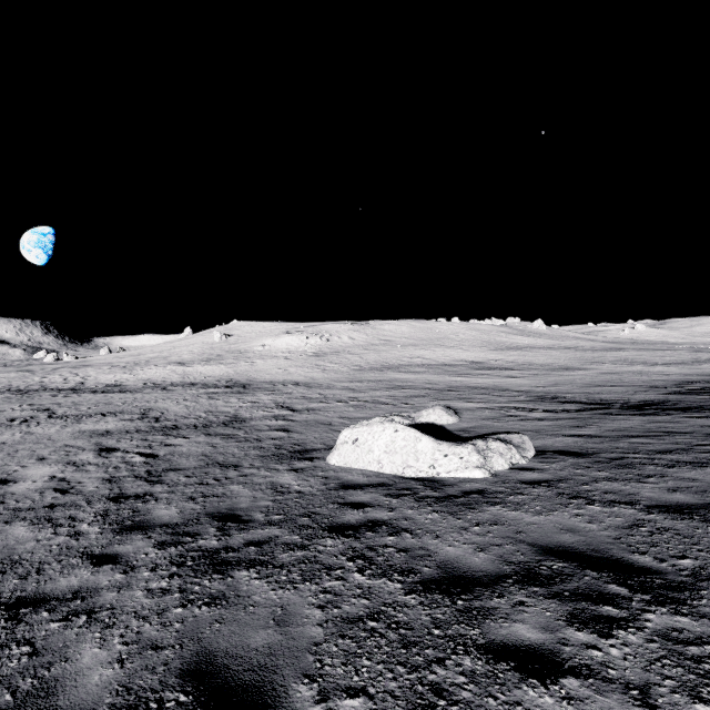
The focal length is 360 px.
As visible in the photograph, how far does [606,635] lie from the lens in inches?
124

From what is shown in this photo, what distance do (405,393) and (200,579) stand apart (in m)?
20.6

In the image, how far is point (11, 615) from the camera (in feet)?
13.7

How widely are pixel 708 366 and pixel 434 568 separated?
1800 inches

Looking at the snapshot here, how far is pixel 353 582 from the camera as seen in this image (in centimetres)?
429

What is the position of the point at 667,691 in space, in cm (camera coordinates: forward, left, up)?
(259, -227, -245)

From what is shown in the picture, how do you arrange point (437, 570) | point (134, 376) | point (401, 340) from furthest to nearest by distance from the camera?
point (401, 340), point (134, 376), point (437, 570)

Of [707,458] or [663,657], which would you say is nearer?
[663,657]

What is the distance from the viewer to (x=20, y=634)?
151 inches

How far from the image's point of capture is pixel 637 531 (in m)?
4.90

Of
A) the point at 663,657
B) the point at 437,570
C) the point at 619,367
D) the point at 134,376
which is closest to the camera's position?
the point at 663,657

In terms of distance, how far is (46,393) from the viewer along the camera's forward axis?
31266mm

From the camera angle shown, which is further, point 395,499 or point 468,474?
point 468,474

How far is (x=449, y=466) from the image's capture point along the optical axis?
27.1 feet

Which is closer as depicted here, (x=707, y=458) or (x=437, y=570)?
(x=437, y=570)

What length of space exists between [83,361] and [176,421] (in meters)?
78.8

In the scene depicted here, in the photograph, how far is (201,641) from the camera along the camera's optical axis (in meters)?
3.50

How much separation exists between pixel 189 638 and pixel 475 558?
338 centimetres

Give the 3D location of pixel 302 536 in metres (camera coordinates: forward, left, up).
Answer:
(5.68, 0.84, -2.90)

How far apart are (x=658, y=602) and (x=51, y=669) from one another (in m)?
5.83

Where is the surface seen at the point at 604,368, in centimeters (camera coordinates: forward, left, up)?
(3578, -2510, -140)

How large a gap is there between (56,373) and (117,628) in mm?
59724

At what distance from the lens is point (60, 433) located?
624 inches
